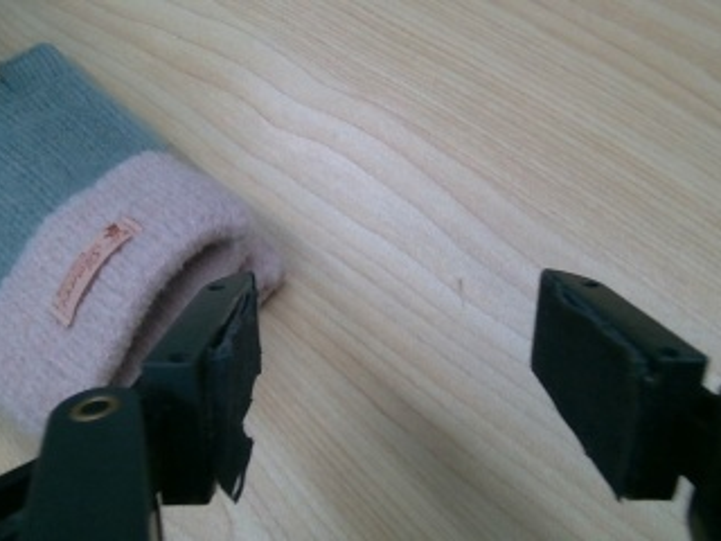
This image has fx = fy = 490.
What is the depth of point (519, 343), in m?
0.153
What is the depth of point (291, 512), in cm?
13.7
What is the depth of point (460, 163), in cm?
18.1
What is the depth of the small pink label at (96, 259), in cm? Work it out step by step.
Physical size ≈ 3.1 cm
Edge pixels: (57, 314), (126, 219)
Size in pixels = √((126 - 57)² + (314 - 219)²) = 117 px
Depth = focal length × physical size / size in pixels = 490 × 3.1 / 117 = 13.0 cm
